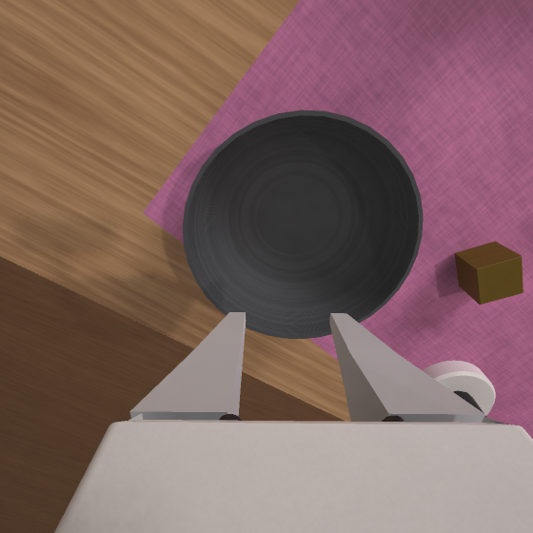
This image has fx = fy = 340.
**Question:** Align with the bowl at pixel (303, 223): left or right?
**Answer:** right

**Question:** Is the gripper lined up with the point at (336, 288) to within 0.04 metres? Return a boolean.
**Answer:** false

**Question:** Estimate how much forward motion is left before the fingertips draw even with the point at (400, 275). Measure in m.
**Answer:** approximately 0.109 metres

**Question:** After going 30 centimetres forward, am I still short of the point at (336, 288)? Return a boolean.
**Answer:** false

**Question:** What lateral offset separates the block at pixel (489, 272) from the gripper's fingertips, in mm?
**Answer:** right by 179 millimetres

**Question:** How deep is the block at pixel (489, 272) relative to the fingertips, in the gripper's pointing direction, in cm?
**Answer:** approximately 13.3 centimetres

